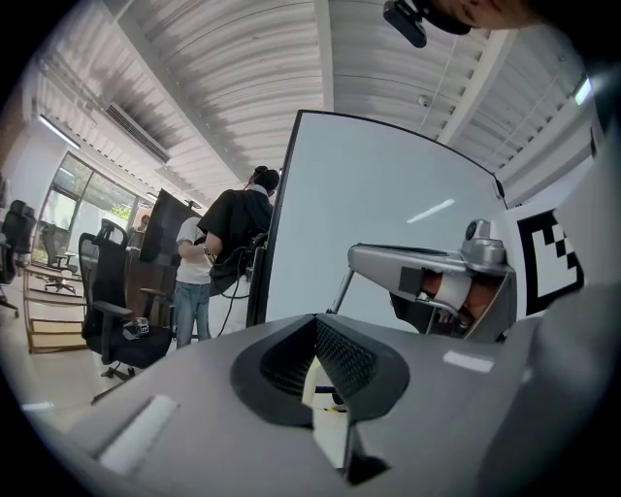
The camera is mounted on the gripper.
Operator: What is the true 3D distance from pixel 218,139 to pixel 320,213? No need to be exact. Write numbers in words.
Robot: Two thousand four hundred forty-four millimetres
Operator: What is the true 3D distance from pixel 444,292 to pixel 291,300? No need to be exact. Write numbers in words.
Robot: Two hundred eighty millimetres
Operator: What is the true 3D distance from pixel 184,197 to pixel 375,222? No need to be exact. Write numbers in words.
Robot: Four thousand two hundred eighty-six millimetres
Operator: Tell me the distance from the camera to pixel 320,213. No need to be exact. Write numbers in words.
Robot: Three hundred fifty-four millimetres
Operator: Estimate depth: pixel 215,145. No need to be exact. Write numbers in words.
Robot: One thousand six hundred seventy-one millimetres
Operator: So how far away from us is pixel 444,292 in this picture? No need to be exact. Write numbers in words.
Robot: Seventy-six millimetres
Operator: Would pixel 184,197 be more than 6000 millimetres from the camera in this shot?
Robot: No
